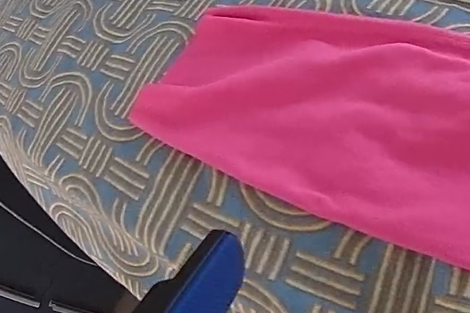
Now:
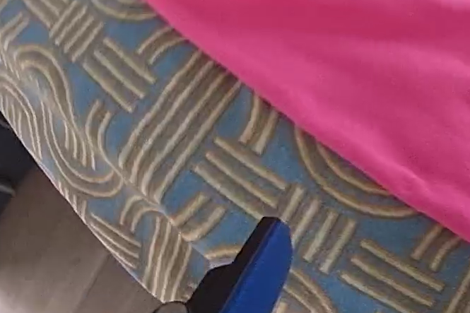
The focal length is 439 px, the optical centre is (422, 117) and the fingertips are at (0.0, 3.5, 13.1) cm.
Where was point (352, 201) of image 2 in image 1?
[284, 224]
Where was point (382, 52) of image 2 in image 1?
[292, 112]
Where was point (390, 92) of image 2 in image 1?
[302, 139]
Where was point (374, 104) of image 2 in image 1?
[290, 151]
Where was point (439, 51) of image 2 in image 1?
[334, 98]
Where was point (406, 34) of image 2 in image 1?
[308, 94]
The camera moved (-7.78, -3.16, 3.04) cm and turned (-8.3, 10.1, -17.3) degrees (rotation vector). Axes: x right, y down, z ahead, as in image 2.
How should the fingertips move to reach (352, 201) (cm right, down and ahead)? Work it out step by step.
Same point in image 1: (284, 224)
Lens distortion: noticeable, but triangulation still works here
Without the rotation = (284, 224) rotated by (8.3, -10.1, 17.3) degrees = (179, 105)
Parallax in x = 179 − 352 = -173 px
Pixels from centre = 179 − 422 = -243 px
Depth = (focal length × move right − pixels from centre × move ahead) / parallax = (439 × (-7.78) − (-243) × 3.04) / (-173) = (-3415.42 − (-738.72)) / (-173) = -2676.7 / (-173) = 15.5 cm
Right of the camera = (x − centre x) × depth / focal length = (352 − 422) × 15.5 / 439 = -2.5 cm
Down from the camera = (y − centre y) × depth / focal length = (201 − 117) × 15.5 / 439 = 3.0 cm
From the fingertips = (right, down, depth) − fingertips = (-2.5, 3.0, 15.5) − (0.0, 3.5, 13.1) = (-2.5, -0.5, 2.4) cm
Would closing now pinch that exact spot? no
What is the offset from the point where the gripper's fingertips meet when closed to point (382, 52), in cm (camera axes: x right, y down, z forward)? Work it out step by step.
Same point in image 1: (292, 112)
Lens distortion: small
Without the rotation = (292, 112) rotated by (8.3, -10.1, 17.3) degrees = (218, -9)
Parallax in x = 218 − 382 = -164 px
Pixels from centre = 218 − 422 = -204 px
Depth = (focal length × move right − pixels from centre × move ahead) / parallax = (439 × (-7.78) − (-204) × 3.04) / (-164) = (-3415.42 − (-620.16)) / (-164) = -2795.26 / (-164) = 17.0 cm
Right of the camera = (x − centre x) × depth / focal length = (382 − 422) × 17.0 / 439 = -1.5 cm
Down from the camera = (y − centre y) × depth / focal length = (52 − 117) × 17.0 / 439 = -2.5 cm
From the fingertips = (right, down, depth) − fingertips = (-1.5, -2.5, 17.0) − (0.0, 3.5, 13.1) = (-1.5, -6.0, 3.9) cm
Would closing now pinch that exact spot? no
